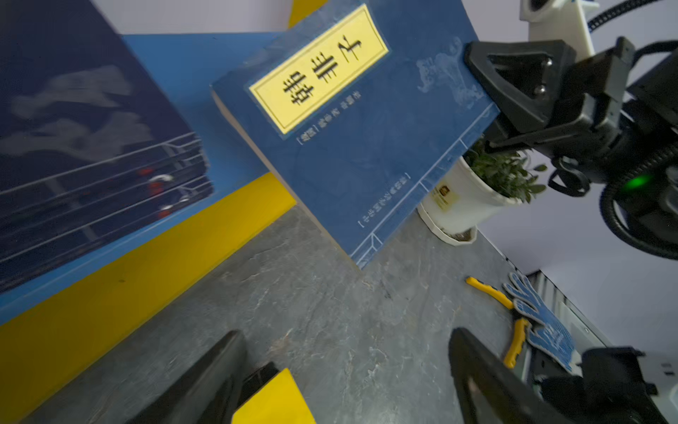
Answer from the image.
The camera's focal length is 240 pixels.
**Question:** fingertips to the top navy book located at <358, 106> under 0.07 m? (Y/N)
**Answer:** N.

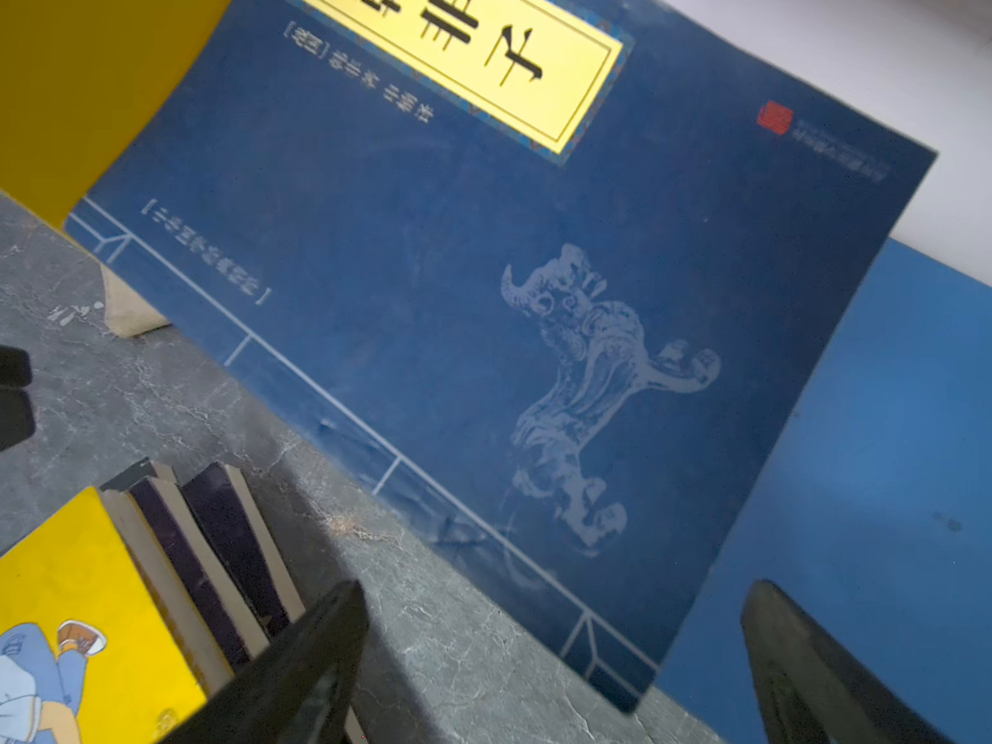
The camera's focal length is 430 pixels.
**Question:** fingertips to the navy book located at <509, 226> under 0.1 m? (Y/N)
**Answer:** Y.

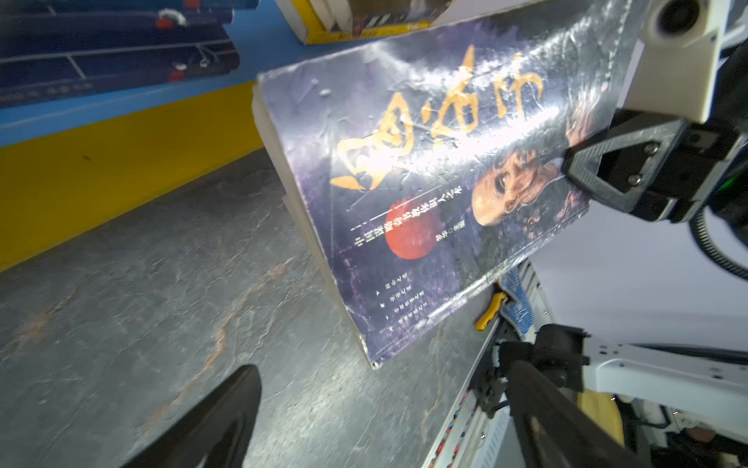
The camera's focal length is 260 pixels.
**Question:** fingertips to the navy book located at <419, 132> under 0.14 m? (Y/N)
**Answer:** Y.

